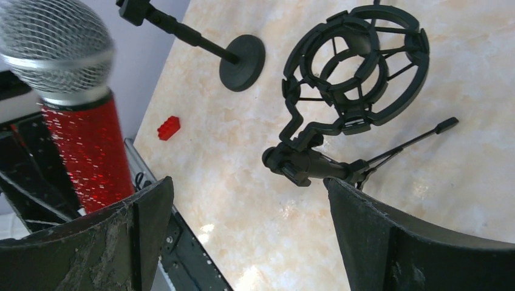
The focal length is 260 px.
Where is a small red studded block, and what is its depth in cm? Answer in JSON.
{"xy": [170, 127], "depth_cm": 61.3}
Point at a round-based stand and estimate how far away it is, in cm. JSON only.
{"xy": [240, 74], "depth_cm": 48.5}
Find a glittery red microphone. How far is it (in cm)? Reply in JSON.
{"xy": [56, 42], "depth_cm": 12.5}
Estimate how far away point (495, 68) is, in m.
0.264
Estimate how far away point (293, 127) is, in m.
0.192
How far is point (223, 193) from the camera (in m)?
0.492
